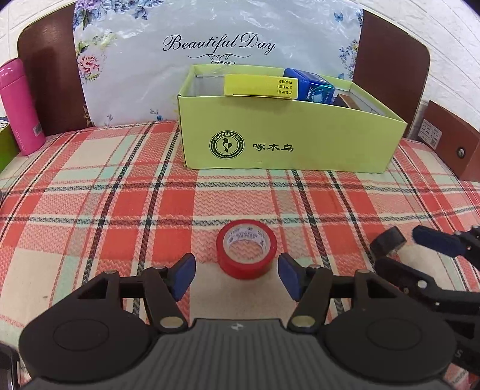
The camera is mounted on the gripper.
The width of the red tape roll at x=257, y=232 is 4 centimetres.
